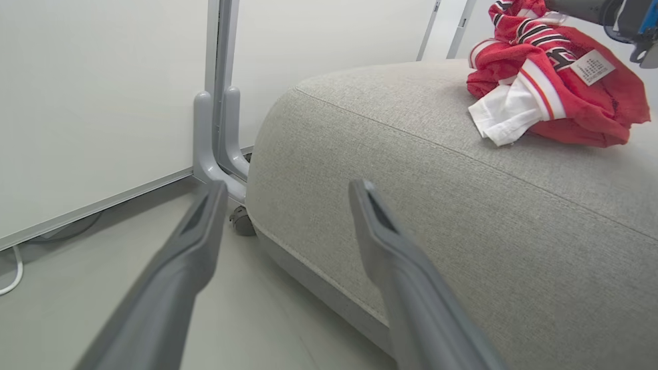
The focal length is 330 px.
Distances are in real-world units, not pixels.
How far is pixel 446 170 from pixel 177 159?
1.730ft

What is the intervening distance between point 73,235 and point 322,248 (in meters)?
0.469

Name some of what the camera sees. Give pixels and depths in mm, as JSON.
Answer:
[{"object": "grey post", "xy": [218, 68], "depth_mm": 630}, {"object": "seat", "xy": [505, 235], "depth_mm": 302}]

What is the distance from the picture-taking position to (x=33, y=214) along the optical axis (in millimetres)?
443

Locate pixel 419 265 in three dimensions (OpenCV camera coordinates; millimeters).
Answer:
(19, 17, 73)

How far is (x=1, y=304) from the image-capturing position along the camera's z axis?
42.2 centimetres

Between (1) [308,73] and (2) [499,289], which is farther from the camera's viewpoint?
(1) [308,73]

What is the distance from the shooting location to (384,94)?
403 millimetres

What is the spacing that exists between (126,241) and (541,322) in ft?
2.032

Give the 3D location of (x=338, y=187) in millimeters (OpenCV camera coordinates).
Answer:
(11, 2, 387)

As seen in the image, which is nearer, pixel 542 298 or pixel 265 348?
pixel 542 298

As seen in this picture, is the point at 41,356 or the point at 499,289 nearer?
the point at 499,289

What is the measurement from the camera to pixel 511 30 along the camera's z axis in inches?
14.36

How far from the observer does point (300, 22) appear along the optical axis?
0.756 meters

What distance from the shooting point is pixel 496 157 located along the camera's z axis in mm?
321

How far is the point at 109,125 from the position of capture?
0.485m

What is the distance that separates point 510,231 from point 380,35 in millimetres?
965

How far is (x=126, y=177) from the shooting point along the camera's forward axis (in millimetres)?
557
